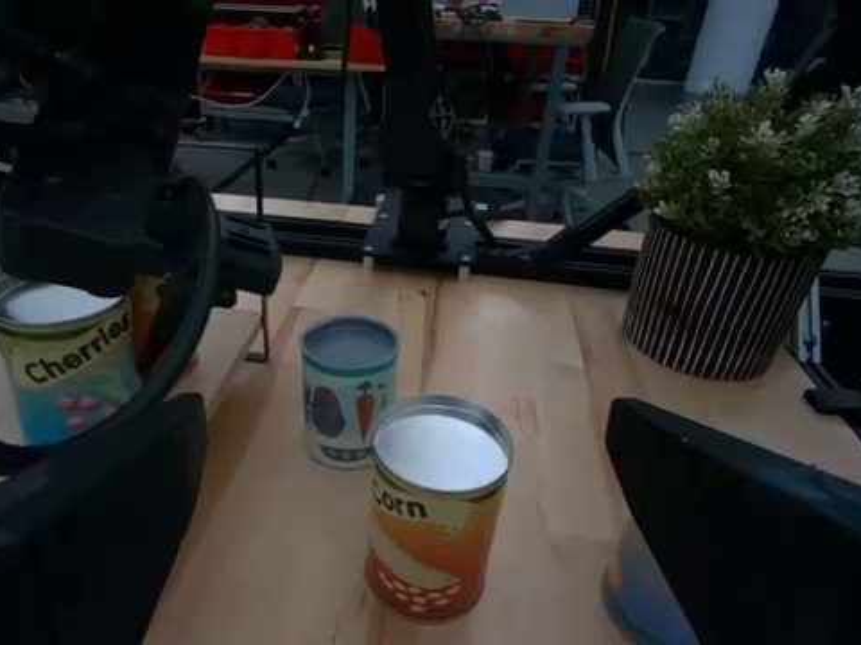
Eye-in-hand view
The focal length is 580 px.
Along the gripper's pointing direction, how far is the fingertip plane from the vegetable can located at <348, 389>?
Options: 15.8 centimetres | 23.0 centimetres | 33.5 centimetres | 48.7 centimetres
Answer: 23.0 centimetres
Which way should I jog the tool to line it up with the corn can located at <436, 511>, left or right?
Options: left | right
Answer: right
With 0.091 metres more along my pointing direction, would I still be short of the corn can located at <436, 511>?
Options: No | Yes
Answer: Yes
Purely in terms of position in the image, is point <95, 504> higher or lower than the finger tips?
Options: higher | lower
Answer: lower
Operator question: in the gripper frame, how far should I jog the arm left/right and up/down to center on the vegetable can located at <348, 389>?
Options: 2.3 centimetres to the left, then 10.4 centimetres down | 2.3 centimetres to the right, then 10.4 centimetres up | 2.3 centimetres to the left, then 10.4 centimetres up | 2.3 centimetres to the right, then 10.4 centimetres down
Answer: 2.3 centimetres to the left, then 10.4 centimetres down
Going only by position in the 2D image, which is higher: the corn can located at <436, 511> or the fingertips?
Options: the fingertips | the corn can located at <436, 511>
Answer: the fingertips
